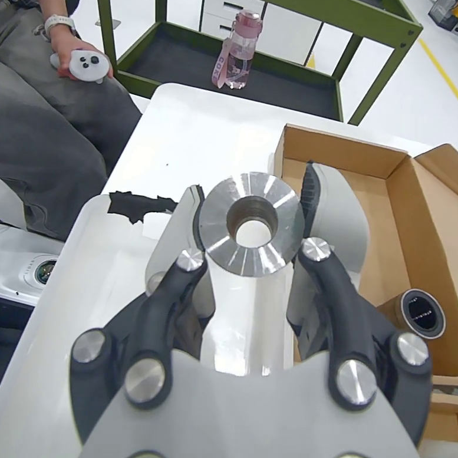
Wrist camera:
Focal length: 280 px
If this image were projected onto a see-through screen, is the white tray @ [90, 265] on the right or left for viewers behind the screen?
Right

Which statement about distance from the camera is true: the pink bottle @ [237, 53] is nearer or the black cylinder @ [421, 312] is nearer?
The black cylinder is nearer

Which side, right or left, should the arm veer to avoid clipping the black cylinder @ [421, 312]?
Left

If every pixel's x is replaced by the image width minus x, which side of the black cylinder @ [421, 312] does the pink bottle @ [237, 53] land on, right or left?
Right

Scanning this photo from bottom to top, which do you reach first, the black cylinder @ [421, 312] or the pink bottle @ [237, 53]?
The black cylinder

Moving the white tray @ [90, 265] the greatest distance sideways to touch a side border, which border, right or left, would it touch?
Right

